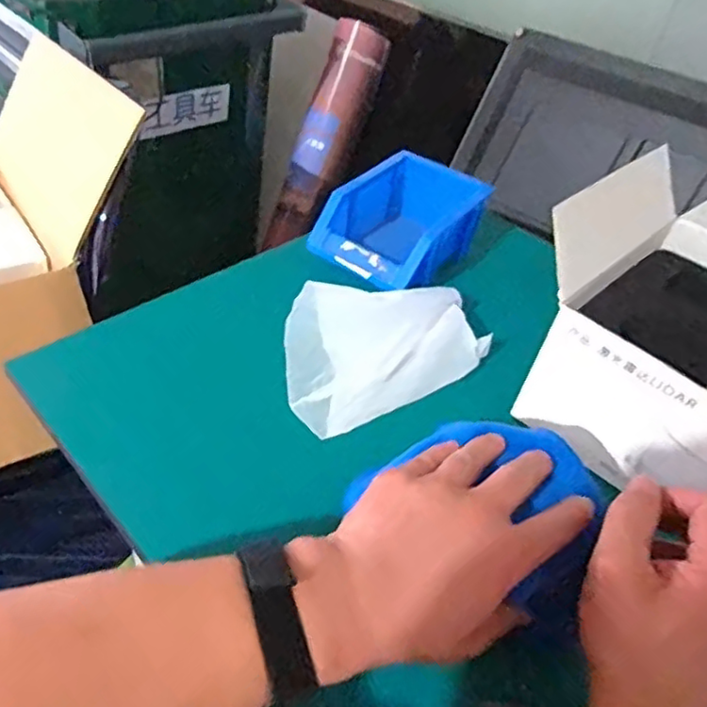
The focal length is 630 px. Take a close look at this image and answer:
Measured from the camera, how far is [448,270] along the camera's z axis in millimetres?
733

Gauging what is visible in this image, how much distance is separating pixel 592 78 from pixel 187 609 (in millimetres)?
955

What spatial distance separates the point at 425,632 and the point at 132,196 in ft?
3.30

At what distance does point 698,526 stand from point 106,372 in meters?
0.44

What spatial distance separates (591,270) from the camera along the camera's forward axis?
20.26 inches

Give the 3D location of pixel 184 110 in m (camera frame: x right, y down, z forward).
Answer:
(-0.301, -0.432, 1.089)

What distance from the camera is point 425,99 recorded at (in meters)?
1.40

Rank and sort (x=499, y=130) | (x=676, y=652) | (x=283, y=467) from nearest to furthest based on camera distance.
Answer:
(x=676, y=652)
(x=283, y=467)
(x=499, y=130)

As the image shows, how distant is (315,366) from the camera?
0.57 meters

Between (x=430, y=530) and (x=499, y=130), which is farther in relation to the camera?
(x=499, y=130)

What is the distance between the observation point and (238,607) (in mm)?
288

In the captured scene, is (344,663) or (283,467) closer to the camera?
(344,663)

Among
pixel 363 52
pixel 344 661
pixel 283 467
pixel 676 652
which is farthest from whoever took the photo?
pixel 363 52

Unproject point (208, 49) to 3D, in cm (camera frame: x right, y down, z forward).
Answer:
(-24.4, -51.1, 103.5)

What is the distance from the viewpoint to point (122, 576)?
0.938 feet

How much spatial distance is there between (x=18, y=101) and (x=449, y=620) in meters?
0.89

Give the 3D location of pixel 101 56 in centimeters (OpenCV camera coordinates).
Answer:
(-36.9, -43.6, 88.2)

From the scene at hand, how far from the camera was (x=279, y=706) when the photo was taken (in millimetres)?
396

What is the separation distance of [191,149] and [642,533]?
1.02m

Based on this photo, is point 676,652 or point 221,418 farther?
point 221,418

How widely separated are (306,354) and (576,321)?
0.22 m

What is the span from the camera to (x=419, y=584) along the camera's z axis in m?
0.33

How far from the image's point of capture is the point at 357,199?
2.225 feet
